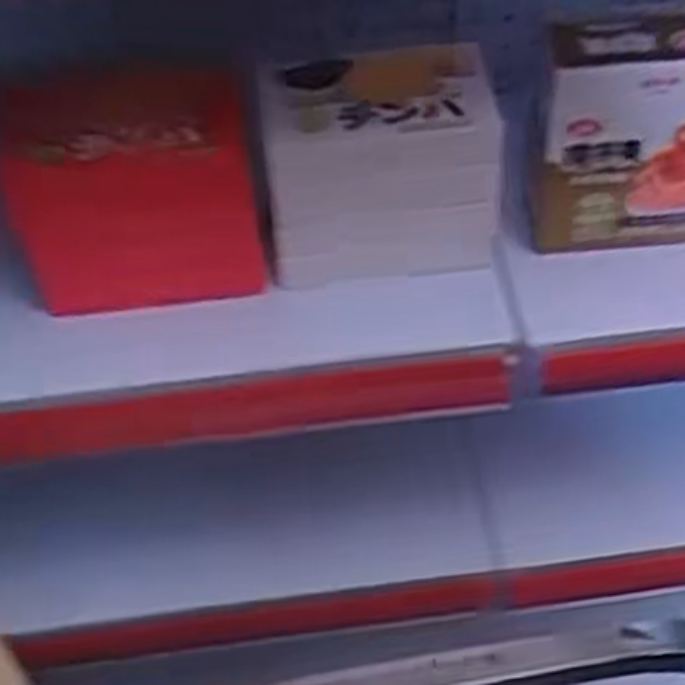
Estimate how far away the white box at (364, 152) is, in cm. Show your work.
Edge pixels: (263, 166), (503, 166)
Actual size ≈ 15.6 cm
Size in the image = 503 − 263 = 240 px
Focal length ≈ 1160 px
Distance from the camera = focal length × actual size ÷ size in the image = 1160 × 15.6 ÷ 240 = 75.4 cm
